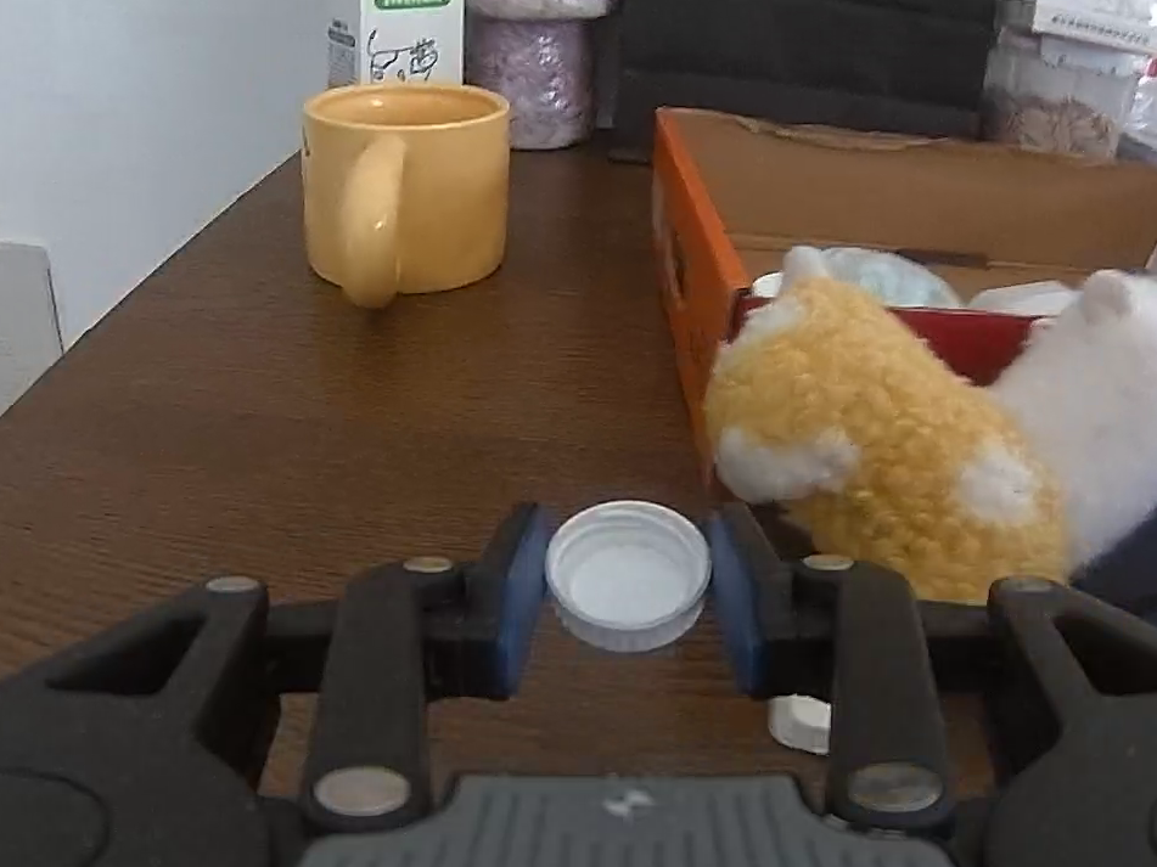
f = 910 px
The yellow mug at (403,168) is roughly 9.1 centimeters across.
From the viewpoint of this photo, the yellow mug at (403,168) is 35.0 centimeters away.
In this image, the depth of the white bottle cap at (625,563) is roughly 12.8 centimeters.
